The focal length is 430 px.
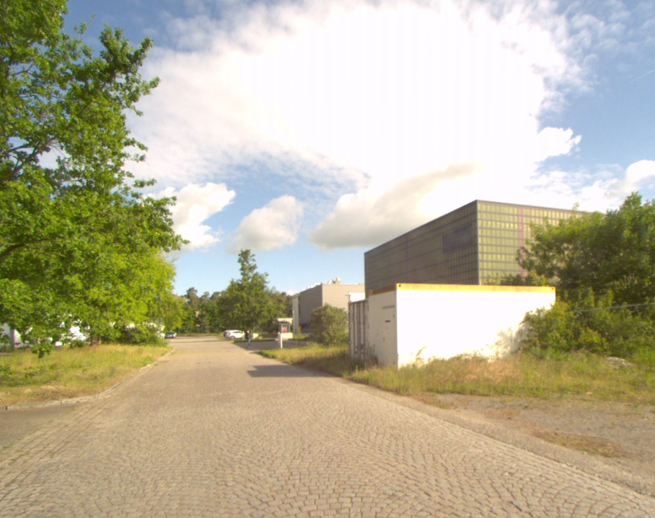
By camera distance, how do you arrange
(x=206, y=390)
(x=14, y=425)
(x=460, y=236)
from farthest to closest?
(x=460, y=236) → (x=206, y=390) → (x=14, y=425)

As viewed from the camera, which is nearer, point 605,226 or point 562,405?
point 562,405

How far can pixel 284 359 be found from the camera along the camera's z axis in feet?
71.0

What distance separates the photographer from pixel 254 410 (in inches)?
347

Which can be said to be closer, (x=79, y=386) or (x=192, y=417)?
(x=192, y=417)

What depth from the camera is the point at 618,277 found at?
52.1ft

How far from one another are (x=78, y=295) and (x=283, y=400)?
767cm

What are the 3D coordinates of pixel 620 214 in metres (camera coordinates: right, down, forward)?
(11.63, -1.76, 16.45)

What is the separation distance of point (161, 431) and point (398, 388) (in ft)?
17.2

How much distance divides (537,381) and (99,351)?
18.7 meters

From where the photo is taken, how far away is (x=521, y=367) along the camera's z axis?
11334 mm

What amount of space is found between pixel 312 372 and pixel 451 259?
69.4 feet

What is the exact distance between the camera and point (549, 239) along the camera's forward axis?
20.2 metres

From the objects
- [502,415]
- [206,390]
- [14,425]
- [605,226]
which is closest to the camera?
[502,415]

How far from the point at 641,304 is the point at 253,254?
58.4 metres

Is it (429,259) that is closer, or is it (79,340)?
(79,340)

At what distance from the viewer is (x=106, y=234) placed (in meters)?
12.1

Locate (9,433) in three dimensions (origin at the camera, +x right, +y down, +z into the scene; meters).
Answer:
(-5.43, 3.03, 7.59)

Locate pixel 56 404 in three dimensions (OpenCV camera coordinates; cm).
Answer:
(-611, 336, 1007)

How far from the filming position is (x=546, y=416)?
6.77 metres

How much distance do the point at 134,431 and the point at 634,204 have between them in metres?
18.7

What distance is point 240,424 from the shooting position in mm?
7506

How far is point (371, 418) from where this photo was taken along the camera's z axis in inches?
286
